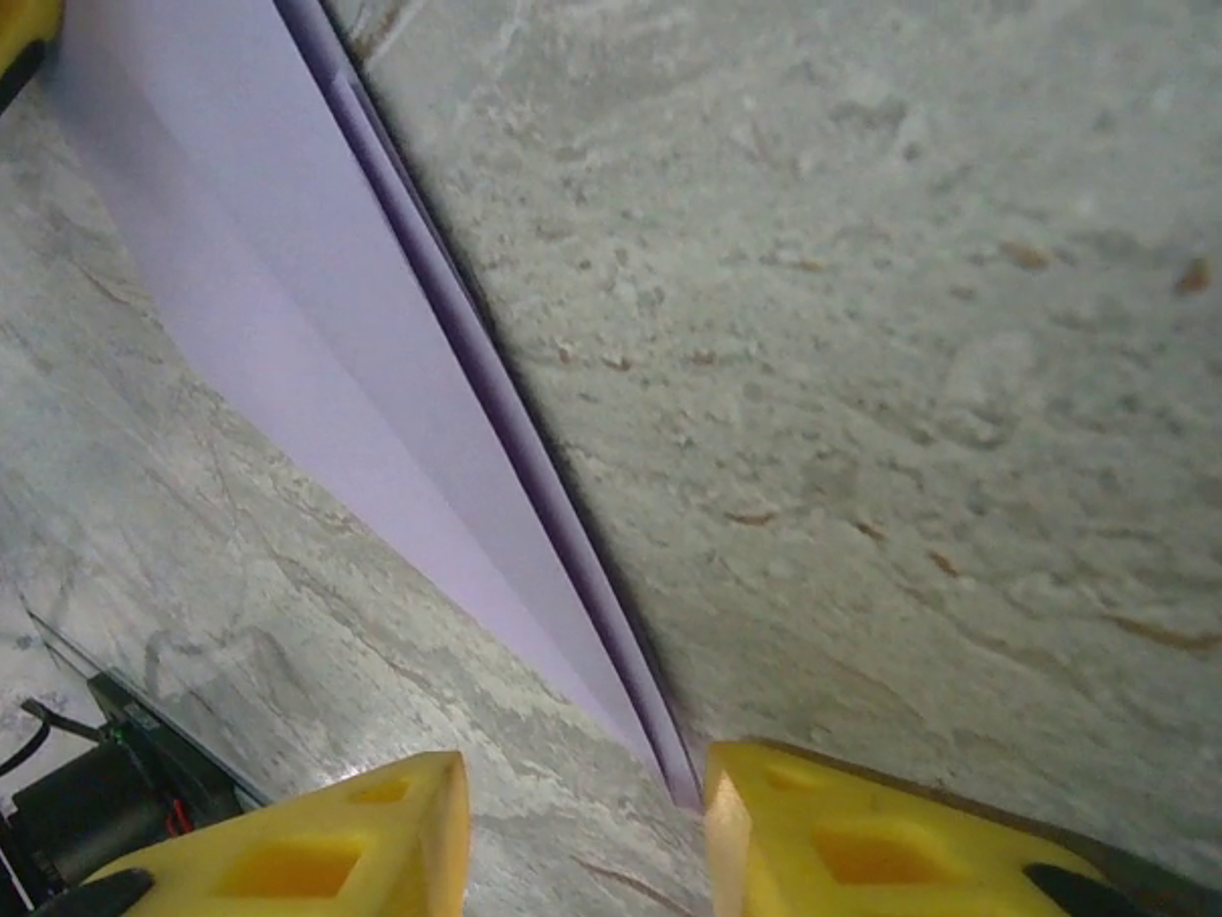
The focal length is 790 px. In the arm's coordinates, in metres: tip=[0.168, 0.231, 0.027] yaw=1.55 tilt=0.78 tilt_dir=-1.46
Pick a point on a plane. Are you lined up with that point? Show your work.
Plane: pixel (293, 344)
Spot straight below the gripper: (664, 716)
Error right in the image ≈ -0.076 m
Error up in the image ≈ 0.033 m
Image right, in the arm's axes = (cos(yaw), sin(yaw)) = (cos(1.55), sin(1.55)) = (0.021, 1.000)
Image up, in the arm's axes = (-sin(yaw), cos(yaw)) = (-1.000, 0.021)
Move = error right · image right + error up · image up = -0.076 · (0.021, 1.000) + 0.033 · (-1.000, 0.021) = (-0.035, -0.075) m
Goal = tip + move = (0.168, 0.231) + (-0.035, -0.075) = (0.133, 0.156) m
Distance to move = √((-0.035)² + (-0.075)²) = 0.083 m
Lined up (within 0.02 m)? 0.083 ≥ 0.02, so no
